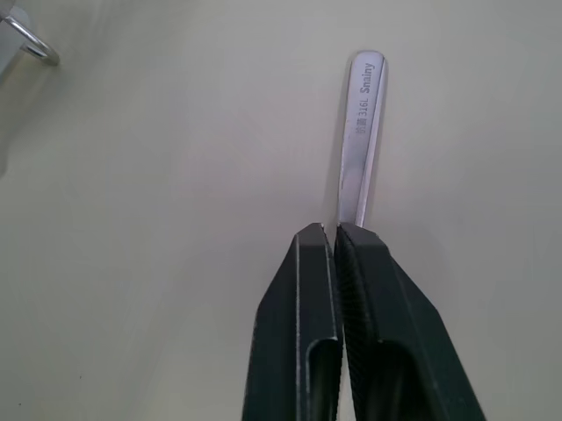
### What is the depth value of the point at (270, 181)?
12.0 centimeters

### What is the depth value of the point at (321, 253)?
7.5 centimeters

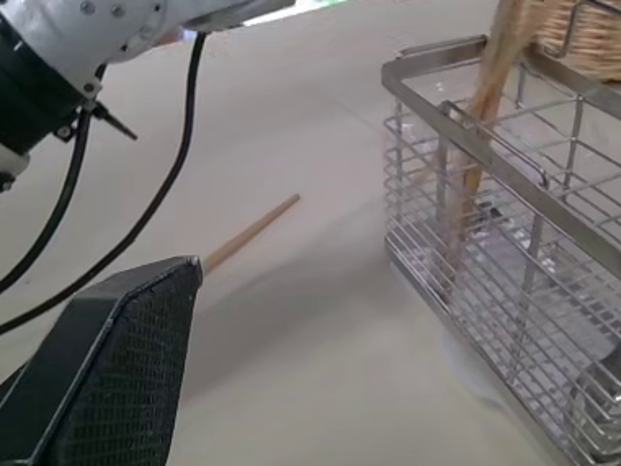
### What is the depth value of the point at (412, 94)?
32.3 centimeters

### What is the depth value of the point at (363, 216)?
47.4 centimeters

